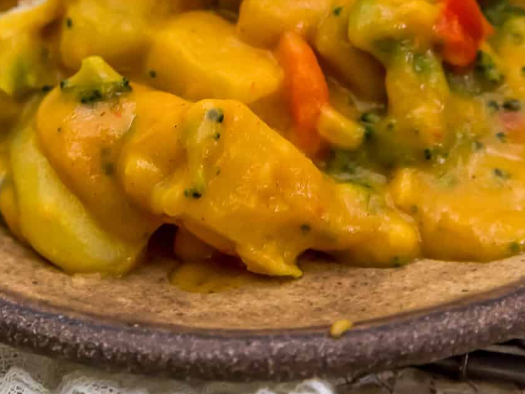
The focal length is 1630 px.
From the lens, the point at column 200, row 88 is about 299 millimetres away.
Seen from the camera, the carrot slice at column 303, row 88 lies at a depth of 299 millimetres.
The distance between the lens and the point at column 46, row 163 is 302 millimetres.
The real-world distance between the point at column 452, row 3 and the carrot slice at column 303, row 88 is approximately 33 millimetres.
The point at column 452, row 3 lies at roughly 305 millimetres from the camera.
